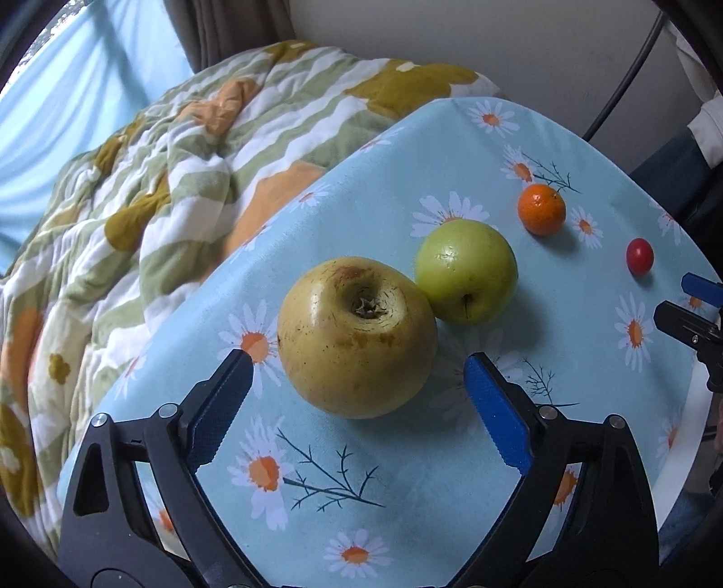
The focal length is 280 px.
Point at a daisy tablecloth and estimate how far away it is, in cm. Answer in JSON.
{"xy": [406, 475], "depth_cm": 11.9}
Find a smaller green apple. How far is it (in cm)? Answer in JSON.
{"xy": [466, 271], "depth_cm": 11.4}
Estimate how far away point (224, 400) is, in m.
0.083
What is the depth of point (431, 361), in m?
0.108
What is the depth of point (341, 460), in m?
0.123
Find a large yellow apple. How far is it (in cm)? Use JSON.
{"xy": [357, 337], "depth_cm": 9.1}
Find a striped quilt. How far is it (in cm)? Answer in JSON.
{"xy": [180, 158], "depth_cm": 41.0}
